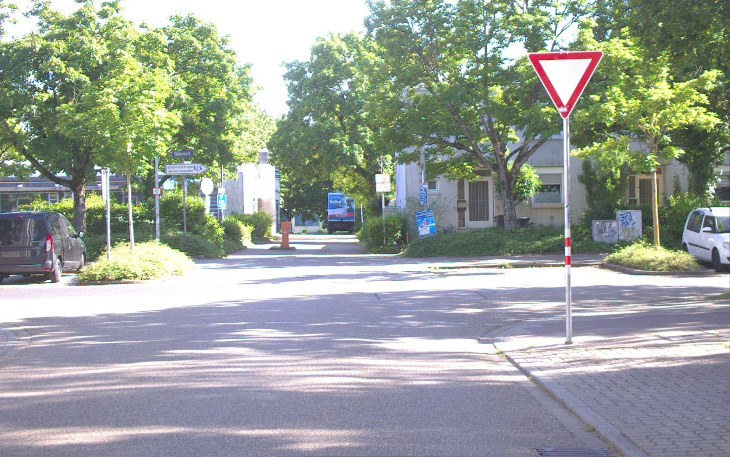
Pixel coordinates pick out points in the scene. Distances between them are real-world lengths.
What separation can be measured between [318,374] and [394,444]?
12.3ft

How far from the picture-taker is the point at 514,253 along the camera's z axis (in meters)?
40.8

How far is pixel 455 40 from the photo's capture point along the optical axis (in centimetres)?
4196

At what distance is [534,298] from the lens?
2270 centimetres

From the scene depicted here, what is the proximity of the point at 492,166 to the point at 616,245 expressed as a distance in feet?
38.4

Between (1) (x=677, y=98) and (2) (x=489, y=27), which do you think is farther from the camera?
(2) (x=489, y=27)

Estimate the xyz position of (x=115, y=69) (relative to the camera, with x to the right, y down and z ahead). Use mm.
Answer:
(-7486, -4636, 39399)

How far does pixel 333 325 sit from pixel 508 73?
2654 cm

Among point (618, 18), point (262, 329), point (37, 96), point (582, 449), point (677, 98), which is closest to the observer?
point (582, 449)

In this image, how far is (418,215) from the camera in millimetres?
51898

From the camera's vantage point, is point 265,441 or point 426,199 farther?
point 426,199

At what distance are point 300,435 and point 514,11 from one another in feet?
111

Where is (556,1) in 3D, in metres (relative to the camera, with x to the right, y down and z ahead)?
(5.94, -6.77, 39.99)

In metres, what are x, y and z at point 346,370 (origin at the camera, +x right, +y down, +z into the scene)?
(-0.16, 1.43, 12.81)

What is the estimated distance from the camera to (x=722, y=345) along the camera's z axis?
13068 mm

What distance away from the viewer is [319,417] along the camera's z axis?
32.3 ft

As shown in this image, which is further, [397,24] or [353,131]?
[353,131]

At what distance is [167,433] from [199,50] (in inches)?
1282

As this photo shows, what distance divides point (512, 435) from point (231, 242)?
37.9m

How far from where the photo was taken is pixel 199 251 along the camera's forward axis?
41375 mm

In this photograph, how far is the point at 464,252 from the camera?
40.9m

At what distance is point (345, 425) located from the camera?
9.41 meters

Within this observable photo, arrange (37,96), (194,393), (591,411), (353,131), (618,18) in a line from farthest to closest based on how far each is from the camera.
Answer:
(353,131) > (618,18) > (37,96) > (194,393) > (591,411)
